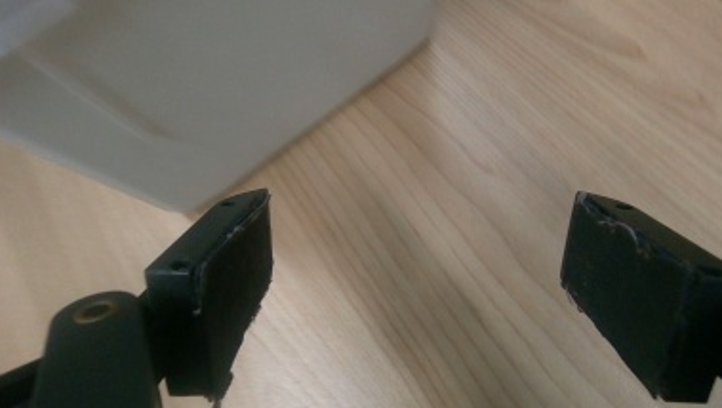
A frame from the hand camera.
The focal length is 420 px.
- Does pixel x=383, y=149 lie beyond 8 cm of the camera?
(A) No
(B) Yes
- B
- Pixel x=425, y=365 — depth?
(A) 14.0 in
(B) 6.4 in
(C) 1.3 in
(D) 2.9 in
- B
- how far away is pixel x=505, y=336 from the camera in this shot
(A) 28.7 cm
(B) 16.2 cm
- B
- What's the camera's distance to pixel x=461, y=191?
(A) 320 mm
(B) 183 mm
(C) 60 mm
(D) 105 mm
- B
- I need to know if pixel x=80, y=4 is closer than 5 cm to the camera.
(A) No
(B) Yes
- A
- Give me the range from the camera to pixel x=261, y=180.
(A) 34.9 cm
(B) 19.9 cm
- B
